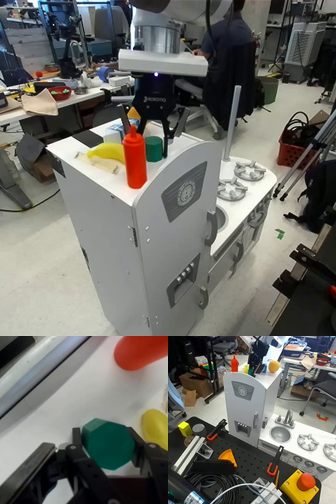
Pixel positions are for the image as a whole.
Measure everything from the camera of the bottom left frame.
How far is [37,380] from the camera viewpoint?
0.160 meters

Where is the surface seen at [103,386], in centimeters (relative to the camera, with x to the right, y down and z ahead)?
(2.0, -3.4, 17.6)

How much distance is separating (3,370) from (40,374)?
94.5cm

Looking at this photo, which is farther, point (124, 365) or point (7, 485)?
point (124, 365)

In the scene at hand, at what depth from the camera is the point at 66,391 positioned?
171mm

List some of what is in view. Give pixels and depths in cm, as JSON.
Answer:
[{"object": "green block", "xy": [110, 445], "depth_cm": 14.3}, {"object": "yellow banana", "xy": [167, 431], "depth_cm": 16.3}]

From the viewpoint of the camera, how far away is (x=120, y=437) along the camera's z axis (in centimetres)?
14.4

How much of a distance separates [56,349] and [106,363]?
6.7cm

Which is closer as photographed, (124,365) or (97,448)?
(97,448)

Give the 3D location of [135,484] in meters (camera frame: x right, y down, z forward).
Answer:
(0.028, 0.035, 0.094)

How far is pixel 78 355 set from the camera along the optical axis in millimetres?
171

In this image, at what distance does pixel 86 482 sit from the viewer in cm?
8.6

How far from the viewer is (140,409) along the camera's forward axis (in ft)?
0.600

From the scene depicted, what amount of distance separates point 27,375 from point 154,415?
0.124 m

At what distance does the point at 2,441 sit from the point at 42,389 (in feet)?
0.207

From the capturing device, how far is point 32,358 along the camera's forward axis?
0.369 ft

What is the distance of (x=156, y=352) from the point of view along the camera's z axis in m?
0.137

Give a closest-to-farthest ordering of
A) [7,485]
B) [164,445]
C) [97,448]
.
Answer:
[7,485] → [97,448] → [164,445]
